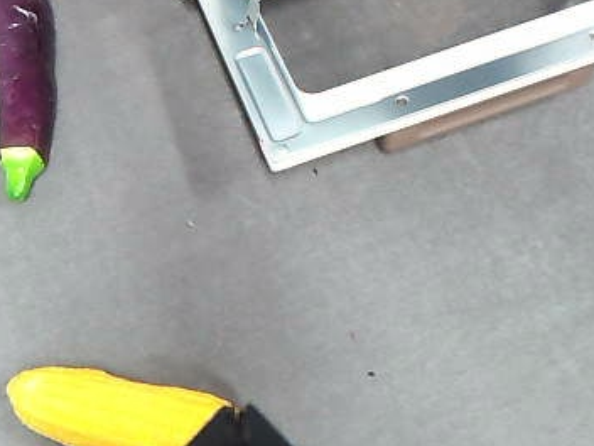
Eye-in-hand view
camera depth of pixel (156,399):
0.38 meters
camera depth of pixel (14,81):
0.49 meters
3D distance between pixel (188,146) and pixel (14,81):
0.12 meters
distance camera to pixel (559,244):
0.46 meters
